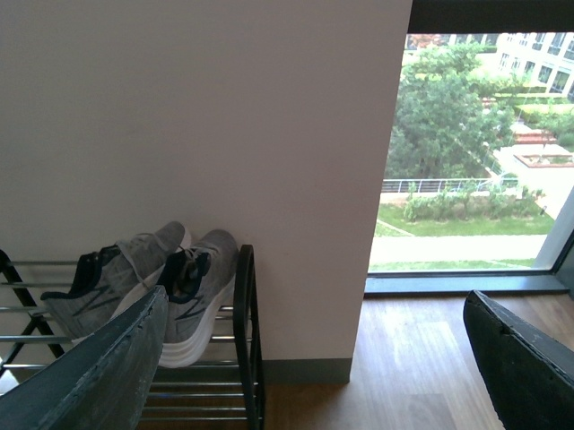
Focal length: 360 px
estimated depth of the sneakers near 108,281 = 46.0 centimetres
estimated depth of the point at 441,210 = 110.5 centimetres
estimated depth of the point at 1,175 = 56.9 centimetres
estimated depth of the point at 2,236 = 63.6 centimetres
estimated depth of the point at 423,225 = 114.1 centimetres
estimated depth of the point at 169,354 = 44.7 centimetres
